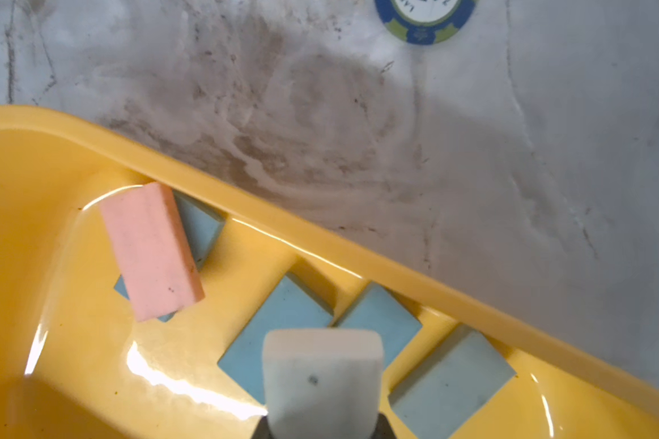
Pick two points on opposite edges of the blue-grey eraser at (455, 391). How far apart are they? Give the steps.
Actual span ~ 2.7 cm
Opposite edges: (425, 360), (475, 412)
Span in pixels = sqrt((475 - 425)**2 + (412 - 360)**2) = 72 px
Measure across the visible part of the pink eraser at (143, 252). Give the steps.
Actual span ~ 2.7 cm
Opposite edges: (116, 261), (186, 239)
Span in pixels = sqrt((186 - 116)**2 + (261 - 239)**2) = 73 px
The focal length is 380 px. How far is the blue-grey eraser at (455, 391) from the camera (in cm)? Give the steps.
Distance = focal length * actual span / span in pixels = 380 * 2.7 / 72 = 14.2 cm
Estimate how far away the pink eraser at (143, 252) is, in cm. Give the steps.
Distance = focal length * actual span / span in pixels = 380 * 2.7 / 73 = 14.1 cm
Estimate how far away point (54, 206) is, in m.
0.148
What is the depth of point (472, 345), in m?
0.144
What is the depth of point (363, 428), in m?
0.081
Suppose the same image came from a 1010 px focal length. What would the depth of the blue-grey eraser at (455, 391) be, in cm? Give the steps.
Distance = focal length * actual span / span in pixels = 1010 * 2.7 / 72 = 37.9 cm
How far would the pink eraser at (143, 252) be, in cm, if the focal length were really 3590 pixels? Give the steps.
Distance = focal length * actual span / span in pixels = 3590 * 2.7 / 73 = 132.8 cm
